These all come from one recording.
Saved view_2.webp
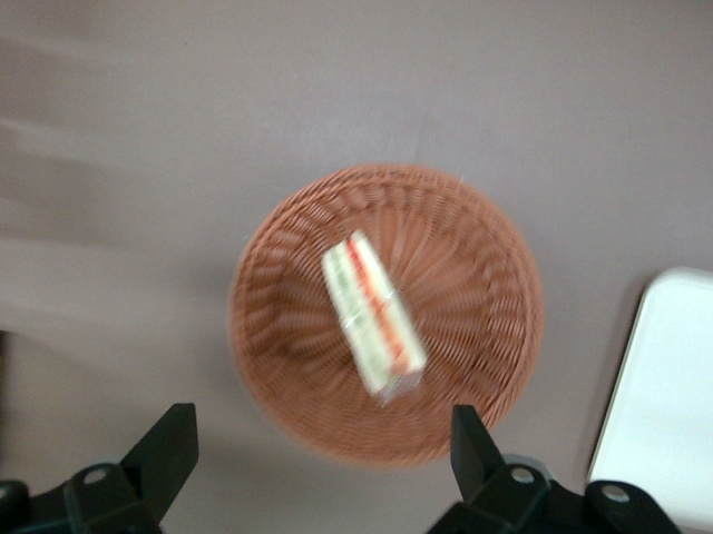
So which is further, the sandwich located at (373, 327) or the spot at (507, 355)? The spot at (507, 355).
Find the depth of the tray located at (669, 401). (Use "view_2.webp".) About 46.2 cm.
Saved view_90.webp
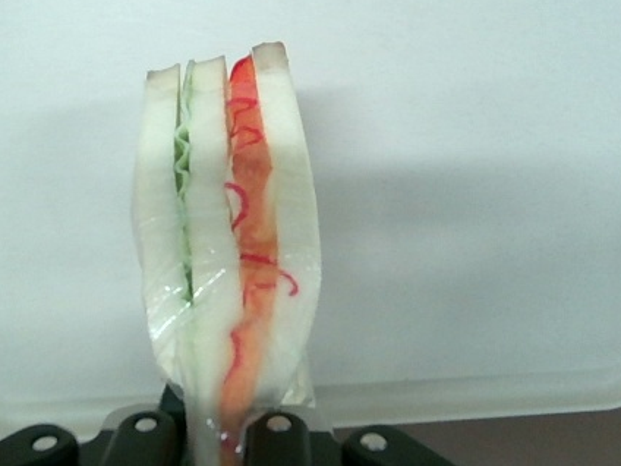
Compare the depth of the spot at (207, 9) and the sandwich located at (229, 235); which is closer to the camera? The sandwich located at (229, 235).
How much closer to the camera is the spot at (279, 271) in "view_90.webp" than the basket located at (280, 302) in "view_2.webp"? 30.5 cm.
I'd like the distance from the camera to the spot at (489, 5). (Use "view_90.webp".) About 26.4 cm.
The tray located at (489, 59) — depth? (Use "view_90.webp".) About 27.1 cm.
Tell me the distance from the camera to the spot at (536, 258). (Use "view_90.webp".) About 30.2 cm.
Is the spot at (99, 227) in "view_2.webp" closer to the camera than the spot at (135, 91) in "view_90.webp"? No.
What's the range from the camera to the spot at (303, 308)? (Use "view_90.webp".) About 13.5 cm.
